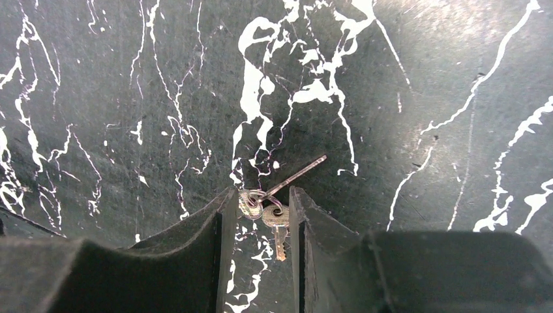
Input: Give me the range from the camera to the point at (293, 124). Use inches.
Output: Around 5.8 in
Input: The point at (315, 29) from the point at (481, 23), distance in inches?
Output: Around 2.5 in
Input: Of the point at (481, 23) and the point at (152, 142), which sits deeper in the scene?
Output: The point at (152, 142)
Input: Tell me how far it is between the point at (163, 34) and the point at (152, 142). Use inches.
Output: Around 2.6 in
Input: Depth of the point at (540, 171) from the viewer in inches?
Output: Around 4.8 in
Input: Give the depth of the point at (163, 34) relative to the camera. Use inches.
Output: Around 5.8 in
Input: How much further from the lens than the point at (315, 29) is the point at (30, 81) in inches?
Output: Around 2.5 in
